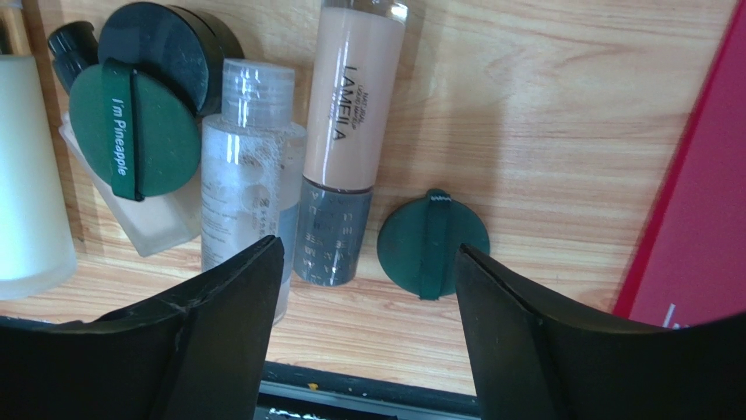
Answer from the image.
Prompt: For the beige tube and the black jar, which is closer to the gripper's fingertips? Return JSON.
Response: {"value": "beige tube"}

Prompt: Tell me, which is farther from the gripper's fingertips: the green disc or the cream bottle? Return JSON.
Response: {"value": "cream bottle"}

